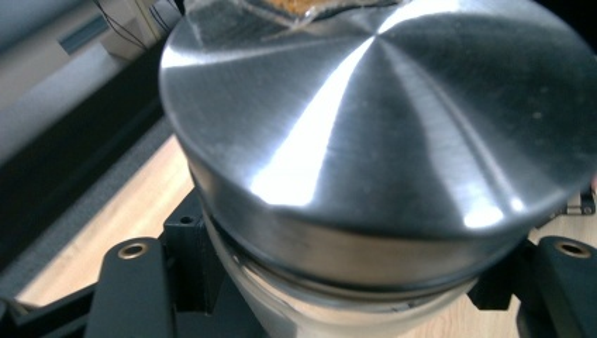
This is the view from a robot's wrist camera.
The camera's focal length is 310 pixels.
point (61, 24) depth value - 113 cm.
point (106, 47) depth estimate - 159 cm.
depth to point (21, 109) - 148 cm.
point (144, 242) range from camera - 7 cm.
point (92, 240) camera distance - 42 cm.
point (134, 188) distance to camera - 46 cm.
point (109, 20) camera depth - 124 cm.
